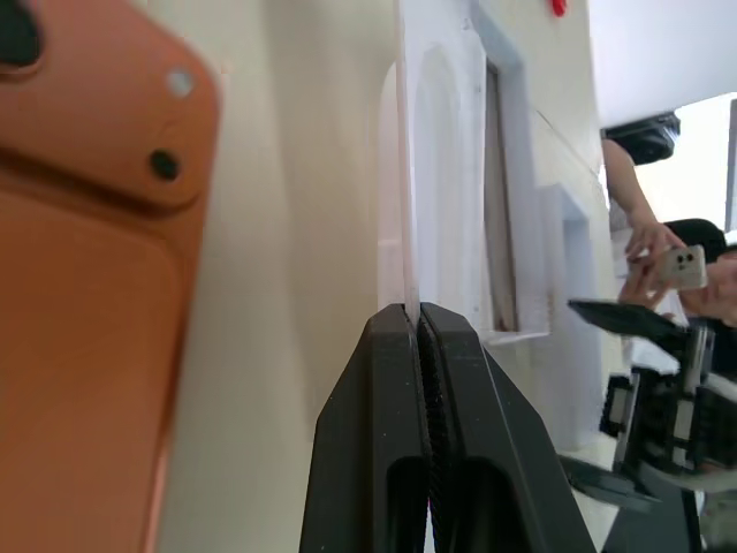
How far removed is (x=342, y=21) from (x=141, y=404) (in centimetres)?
15.1

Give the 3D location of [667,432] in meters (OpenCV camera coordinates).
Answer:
(0.156, 0.079, 0.235)

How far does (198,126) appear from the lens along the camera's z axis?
104mm

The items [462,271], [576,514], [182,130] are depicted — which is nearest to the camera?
[576,514]

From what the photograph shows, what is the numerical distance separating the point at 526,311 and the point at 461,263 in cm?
14.3

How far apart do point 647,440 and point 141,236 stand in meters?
0.264

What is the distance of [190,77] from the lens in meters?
0.103

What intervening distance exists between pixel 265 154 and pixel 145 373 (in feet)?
0.232

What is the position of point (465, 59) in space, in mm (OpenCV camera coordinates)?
(37, -83, 170)

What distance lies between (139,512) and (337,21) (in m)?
0.166

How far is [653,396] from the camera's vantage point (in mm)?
249

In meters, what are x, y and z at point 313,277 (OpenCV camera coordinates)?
(-0.017, -0.001, 0.143)

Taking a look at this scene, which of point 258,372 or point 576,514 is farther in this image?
point 258,372

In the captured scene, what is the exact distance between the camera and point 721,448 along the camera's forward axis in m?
0.224

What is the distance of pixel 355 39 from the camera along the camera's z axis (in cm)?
17.5

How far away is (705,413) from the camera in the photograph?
229 millimetres

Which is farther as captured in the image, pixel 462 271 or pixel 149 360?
pixel 462 271

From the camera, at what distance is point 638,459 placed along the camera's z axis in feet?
0.788

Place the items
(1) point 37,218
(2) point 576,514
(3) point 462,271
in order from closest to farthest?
(2) point 576,514 → (1) point 37,218 → (3) point 462,271

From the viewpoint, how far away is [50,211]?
3.13 inches

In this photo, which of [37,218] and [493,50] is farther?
[493,50]

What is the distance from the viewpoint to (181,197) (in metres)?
0.099
